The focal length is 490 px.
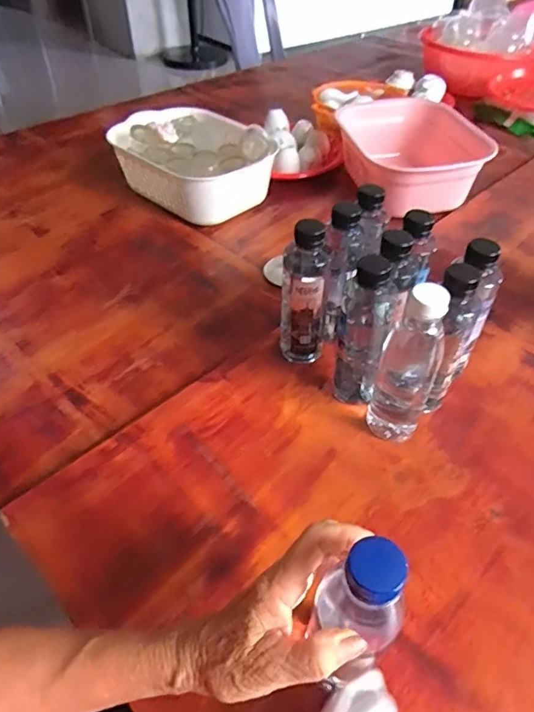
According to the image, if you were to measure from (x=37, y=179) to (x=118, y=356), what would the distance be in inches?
22.14

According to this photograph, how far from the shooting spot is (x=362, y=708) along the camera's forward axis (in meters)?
0.293

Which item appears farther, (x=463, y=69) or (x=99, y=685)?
(x=463, y=69)

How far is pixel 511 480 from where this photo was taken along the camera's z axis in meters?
0.490

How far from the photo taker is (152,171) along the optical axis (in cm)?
82.8

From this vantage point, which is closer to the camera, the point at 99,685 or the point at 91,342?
the point at 99,685

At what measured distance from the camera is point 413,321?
0.468 meters

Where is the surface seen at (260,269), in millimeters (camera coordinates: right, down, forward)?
(-11, -136, 782)

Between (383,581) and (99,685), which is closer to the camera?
(383,581)

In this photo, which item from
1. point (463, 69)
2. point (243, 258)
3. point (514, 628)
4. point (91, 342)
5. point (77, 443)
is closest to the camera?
point (514, 628)

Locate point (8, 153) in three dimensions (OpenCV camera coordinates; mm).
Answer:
(-553, -434, 1086)

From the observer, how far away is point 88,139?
3.692ft

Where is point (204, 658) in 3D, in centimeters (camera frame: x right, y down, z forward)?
(-3.6, 17.5, 28.2)

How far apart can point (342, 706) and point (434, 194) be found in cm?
77.8

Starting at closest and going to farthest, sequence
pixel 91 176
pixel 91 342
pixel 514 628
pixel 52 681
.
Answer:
pixel 52 681, pixel 514 628, pixel 91 342, pixel 91 176

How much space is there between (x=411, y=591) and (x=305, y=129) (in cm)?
94.8

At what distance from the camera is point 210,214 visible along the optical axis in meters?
0.831

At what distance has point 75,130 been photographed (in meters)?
1.151

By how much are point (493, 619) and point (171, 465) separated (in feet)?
1.064

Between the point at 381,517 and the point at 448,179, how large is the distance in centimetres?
62.1

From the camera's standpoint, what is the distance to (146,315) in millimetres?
697

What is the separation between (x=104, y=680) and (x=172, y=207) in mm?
735

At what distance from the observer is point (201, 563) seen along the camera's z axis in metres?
0.433
